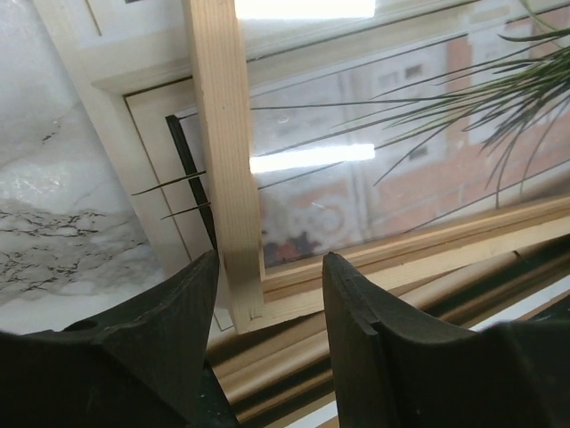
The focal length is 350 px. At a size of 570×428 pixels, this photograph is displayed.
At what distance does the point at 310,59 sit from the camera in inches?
5.85

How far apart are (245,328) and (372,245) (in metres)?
0.085

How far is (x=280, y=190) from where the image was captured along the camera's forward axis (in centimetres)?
16.8

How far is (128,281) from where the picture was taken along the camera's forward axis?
164 millimetres

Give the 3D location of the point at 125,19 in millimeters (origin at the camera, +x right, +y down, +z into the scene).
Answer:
(-58, -71, 123)

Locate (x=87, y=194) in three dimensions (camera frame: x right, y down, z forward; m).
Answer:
(-0.082, -0.010, 0.142)

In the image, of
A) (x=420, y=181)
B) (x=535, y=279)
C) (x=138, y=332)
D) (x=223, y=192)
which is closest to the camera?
(x=138, y=332)

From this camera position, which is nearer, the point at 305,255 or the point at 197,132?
the point at 197,132

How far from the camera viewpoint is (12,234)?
0.138 metres

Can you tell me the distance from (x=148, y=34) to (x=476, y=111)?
0.169 meters

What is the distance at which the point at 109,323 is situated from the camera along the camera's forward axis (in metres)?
0.076

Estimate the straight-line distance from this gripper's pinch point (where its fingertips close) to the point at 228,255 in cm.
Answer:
2.0

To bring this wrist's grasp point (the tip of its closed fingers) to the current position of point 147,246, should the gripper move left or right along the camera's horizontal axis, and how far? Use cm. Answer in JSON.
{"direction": "left", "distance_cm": 5.8}

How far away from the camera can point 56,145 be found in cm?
13.1

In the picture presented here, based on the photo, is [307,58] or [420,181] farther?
[420,181]

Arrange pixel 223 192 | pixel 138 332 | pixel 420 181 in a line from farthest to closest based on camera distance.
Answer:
pixel 420 181 → pixel 223 192 → pixel 138 332

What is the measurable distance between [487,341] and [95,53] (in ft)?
0.474

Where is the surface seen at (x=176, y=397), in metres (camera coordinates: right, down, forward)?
(-0.028, 0.046, 0.088)

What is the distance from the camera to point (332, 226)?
187 millimetres

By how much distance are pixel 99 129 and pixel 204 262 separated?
0.214 ft

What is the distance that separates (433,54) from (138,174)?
5.84 inches

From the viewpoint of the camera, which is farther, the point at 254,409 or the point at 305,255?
the point at 254,409

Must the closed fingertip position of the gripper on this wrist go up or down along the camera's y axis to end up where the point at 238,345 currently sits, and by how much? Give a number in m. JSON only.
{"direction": "down", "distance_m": 0.053}

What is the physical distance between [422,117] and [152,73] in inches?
5.15

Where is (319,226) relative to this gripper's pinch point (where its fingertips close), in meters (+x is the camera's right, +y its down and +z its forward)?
(0.023, -0.015, 0.035)

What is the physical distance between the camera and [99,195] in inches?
5.67

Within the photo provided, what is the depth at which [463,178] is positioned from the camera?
8.18 inches
